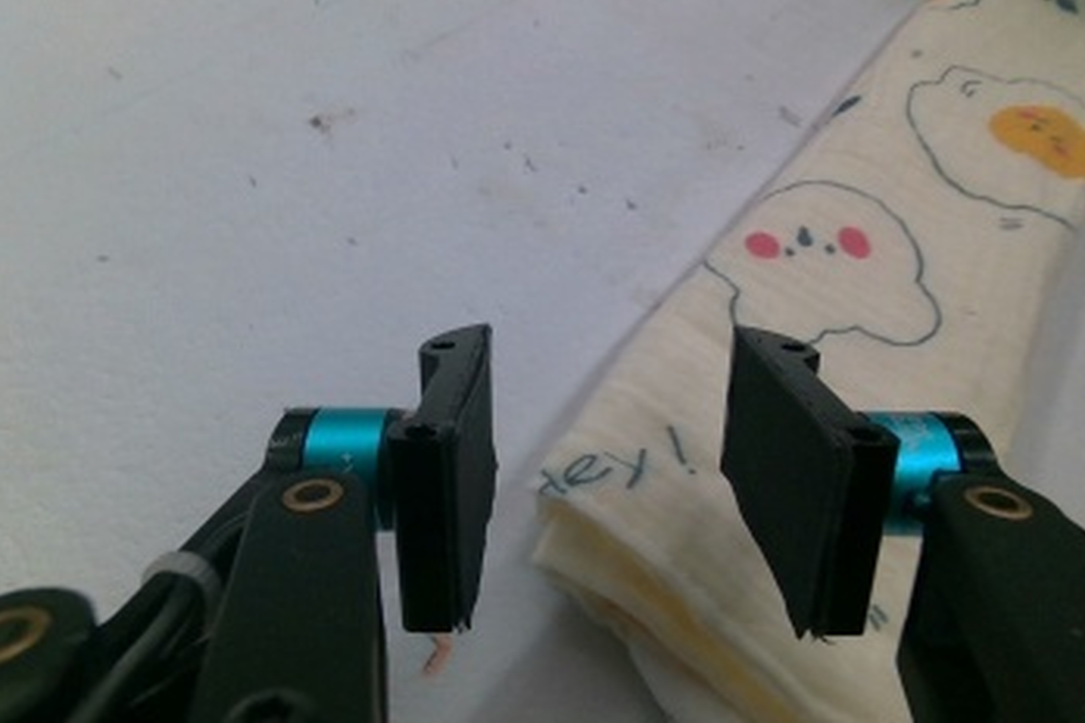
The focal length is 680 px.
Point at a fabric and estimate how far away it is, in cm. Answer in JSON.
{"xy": [887, 260], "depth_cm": 15.9}
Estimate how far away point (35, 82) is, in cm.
17.8
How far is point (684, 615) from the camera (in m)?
0.115
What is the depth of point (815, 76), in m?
0.235
